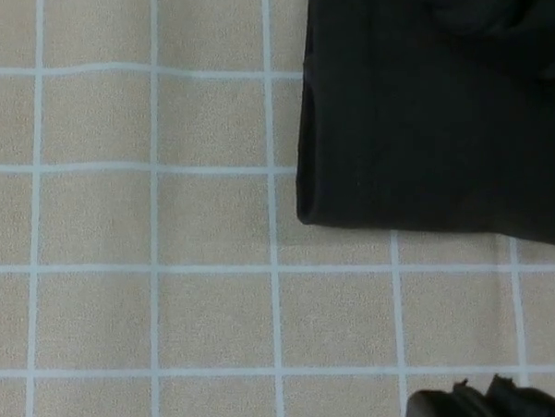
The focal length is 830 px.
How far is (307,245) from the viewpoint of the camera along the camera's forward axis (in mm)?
332

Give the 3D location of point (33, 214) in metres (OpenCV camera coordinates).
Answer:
(-0.094, 0.002, 0.313)

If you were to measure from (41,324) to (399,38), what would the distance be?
18.2 centimetres

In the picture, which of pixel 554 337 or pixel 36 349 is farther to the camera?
pixel 554 337

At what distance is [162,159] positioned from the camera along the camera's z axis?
1.073ft

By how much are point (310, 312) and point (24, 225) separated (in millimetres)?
116

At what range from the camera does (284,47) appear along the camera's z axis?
0.346m

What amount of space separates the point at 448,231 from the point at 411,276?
0.023 meters

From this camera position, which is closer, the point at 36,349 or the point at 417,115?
the point at 36,349

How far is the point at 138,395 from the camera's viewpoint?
0.308 meters

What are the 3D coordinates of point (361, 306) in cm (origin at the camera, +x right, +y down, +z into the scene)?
(3.2, 3.8, 33.2)

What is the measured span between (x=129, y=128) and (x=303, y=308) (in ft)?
0.321

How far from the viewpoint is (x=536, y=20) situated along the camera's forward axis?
365 millimetres

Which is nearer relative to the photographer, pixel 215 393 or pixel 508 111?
pixel 215 393

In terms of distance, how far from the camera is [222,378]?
31.5cm

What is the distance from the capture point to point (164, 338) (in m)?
0.314

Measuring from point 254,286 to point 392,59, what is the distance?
10.7 centimetres

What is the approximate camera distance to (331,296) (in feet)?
1.083

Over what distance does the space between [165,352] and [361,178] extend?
10.2 cm

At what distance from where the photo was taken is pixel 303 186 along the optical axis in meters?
0.332

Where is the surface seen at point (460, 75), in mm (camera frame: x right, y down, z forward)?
(71, -52, 348)
